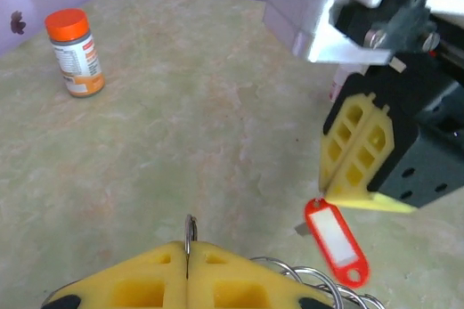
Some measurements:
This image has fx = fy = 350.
Would someone who claims the bottle at (68, 26) lies left of the image centre be mistaken?
A. no B. yes
A
Viewed upside down, would the bottle at (68, 26) look higher in the photo than the red tag at (340, 249)?
A. yes B. no
B
Treated as a south-up map, would the bottle at (68, 26) lie to the south of the red tag at (340, 249)?
A. no B. yes
B
To shift a zoomed-in viewing window from the bottle at (68, 26) over to the red tag at (340, 249), would the window move left or right?
A. left B. right
B
When sorting by increasing size, is it an error if the red tag at (340, 249) comes later than the bottle at (68, 26)?
A. yes B. no
A
Considering only the red tag at (340, 249) and the bottle at (68, 26), is the bottle at (68, 26) in the foreground or the background?
A. the foreground B. the background
B
